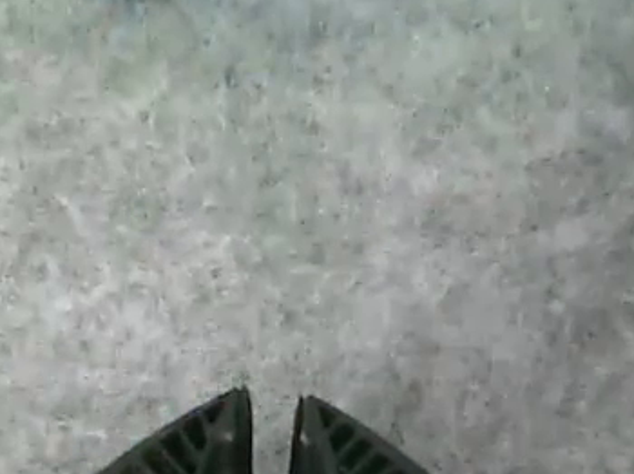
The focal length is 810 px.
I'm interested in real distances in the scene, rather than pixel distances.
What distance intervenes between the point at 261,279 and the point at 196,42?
0.042 m

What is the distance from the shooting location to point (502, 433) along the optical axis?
0.437 ft

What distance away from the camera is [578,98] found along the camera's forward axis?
5.62 inches

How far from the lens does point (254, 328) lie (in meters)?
0.135

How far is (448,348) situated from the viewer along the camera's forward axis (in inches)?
5.31

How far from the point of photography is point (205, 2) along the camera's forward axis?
0.470 feet

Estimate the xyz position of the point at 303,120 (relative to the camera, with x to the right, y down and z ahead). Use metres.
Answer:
(-0.002, -0.020, 0.142)

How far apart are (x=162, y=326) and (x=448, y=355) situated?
0.048 m

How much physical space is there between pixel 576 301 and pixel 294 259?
0.158ft

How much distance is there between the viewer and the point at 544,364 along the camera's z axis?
13.5 cm

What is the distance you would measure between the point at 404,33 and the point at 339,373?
0.197 ft

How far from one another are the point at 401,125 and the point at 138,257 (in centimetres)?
5.0

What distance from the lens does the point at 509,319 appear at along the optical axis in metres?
0.136

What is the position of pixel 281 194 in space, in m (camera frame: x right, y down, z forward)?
(-0.006, -0.007, 0.139)

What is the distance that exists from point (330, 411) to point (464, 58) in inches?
2.59

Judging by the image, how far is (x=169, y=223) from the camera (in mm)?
137

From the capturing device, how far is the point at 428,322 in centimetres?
13.6

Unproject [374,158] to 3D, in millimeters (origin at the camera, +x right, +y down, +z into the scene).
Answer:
(10, -13, 141)
